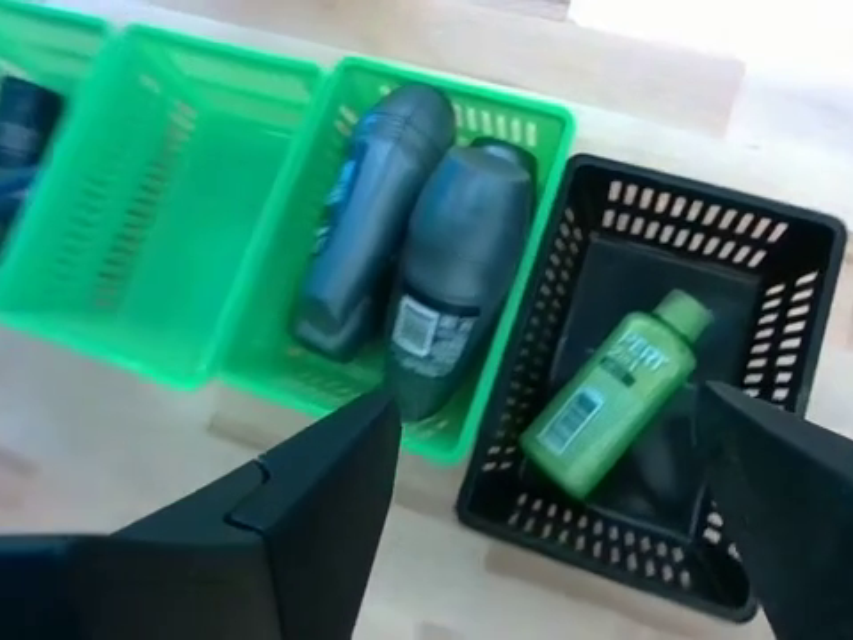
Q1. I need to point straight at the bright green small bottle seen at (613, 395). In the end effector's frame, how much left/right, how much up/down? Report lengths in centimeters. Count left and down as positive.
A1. -3.5, 6.1

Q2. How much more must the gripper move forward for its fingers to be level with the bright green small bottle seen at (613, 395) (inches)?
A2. 4.7

